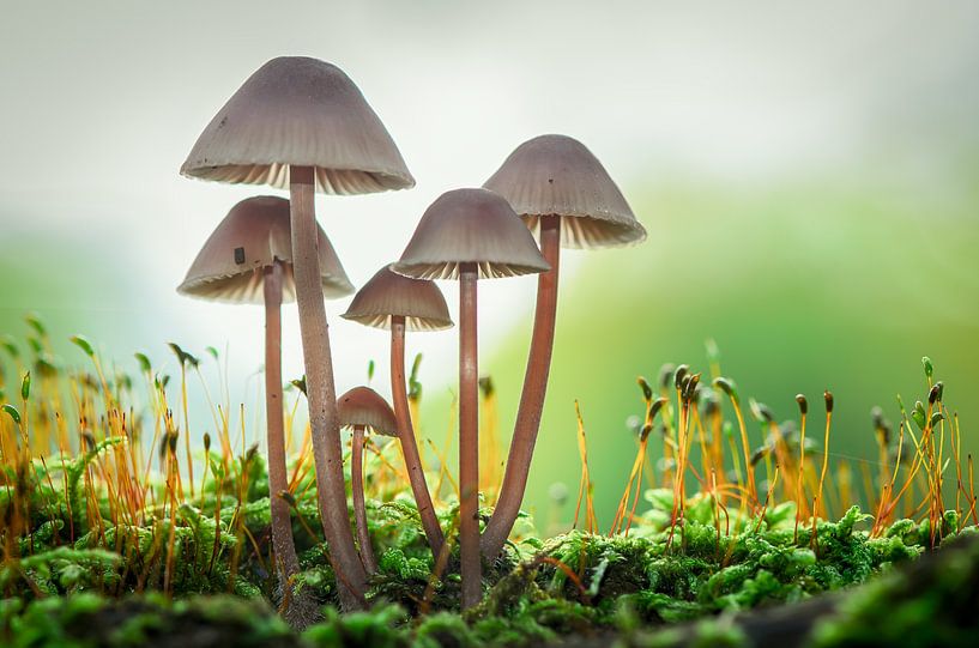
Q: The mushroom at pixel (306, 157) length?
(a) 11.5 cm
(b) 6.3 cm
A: b
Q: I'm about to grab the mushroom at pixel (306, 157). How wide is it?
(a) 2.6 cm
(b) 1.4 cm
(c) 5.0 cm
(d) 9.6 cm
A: a
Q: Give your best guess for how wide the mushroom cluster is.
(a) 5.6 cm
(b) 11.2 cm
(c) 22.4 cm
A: a
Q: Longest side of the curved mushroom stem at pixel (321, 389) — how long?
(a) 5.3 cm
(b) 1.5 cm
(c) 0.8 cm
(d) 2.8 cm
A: a
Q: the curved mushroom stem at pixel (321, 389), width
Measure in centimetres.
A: 0.3 cm
